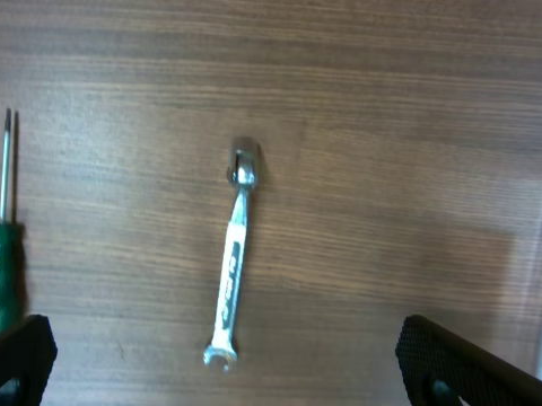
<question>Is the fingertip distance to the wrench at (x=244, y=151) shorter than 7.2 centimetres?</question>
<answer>no</answer>
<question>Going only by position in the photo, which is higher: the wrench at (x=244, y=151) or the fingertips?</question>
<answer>the wrench at (x=244, y=151)</answer>
